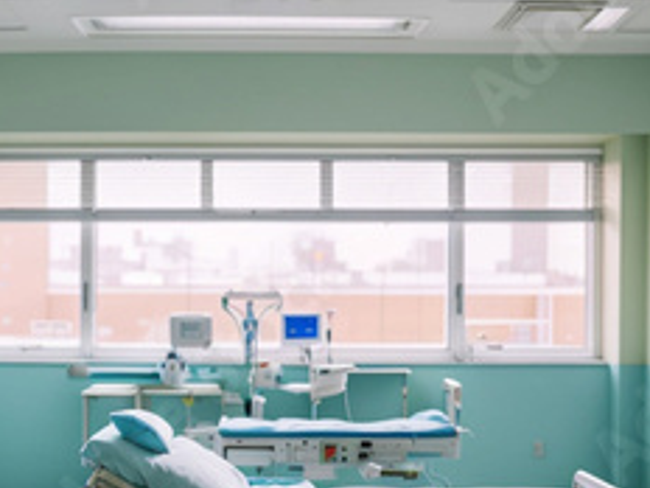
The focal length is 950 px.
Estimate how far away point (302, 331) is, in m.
6.176
